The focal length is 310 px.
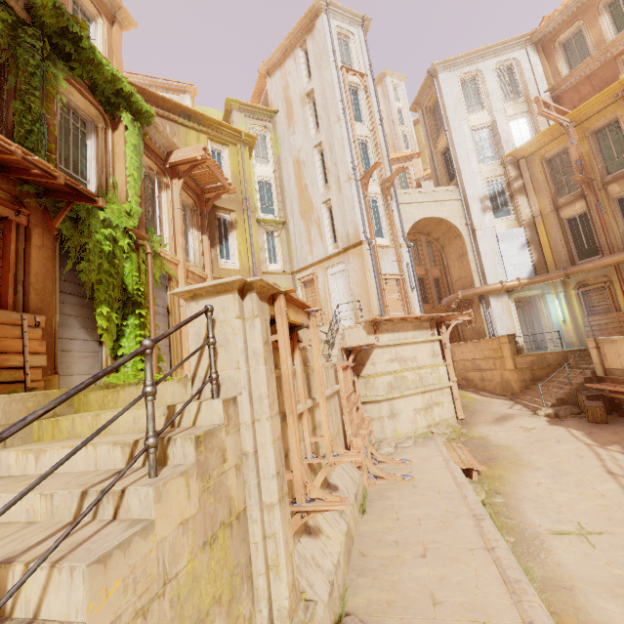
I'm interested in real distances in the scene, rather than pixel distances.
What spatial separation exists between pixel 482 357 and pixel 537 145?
42.8 feet

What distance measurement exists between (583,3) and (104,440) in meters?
30.1

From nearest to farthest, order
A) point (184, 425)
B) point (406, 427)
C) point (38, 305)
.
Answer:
1. point (184, 425)
2. point (38, 305)
3. point (406, 427)

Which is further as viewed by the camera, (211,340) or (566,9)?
(566,9)

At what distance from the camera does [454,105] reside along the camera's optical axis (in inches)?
830

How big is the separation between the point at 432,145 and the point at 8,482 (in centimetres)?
2772

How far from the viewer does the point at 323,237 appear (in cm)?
1906

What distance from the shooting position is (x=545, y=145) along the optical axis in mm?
18416

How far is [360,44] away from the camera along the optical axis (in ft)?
67.7

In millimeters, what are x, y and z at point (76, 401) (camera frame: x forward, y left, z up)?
(4027, 3037, -1158)

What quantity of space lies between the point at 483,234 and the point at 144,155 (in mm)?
18711

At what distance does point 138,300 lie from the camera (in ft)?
29.0

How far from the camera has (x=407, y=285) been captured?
17601mm

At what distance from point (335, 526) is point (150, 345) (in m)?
5.08

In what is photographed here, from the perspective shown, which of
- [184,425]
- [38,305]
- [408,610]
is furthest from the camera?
[38,305]

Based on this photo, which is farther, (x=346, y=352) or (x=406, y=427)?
(x=406, y=427)

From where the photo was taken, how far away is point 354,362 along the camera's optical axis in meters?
12.6

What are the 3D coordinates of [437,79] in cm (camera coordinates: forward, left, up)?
(2174, -876, 1618)

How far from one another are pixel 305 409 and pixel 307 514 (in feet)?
6.48

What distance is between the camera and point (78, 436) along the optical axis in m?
3.37

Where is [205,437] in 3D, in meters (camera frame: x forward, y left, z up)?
(2.68, 0.91, -1.08)

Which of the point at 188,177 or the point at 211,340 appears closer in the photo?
the point at 211,340

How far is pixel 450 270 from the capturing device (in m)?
22.1
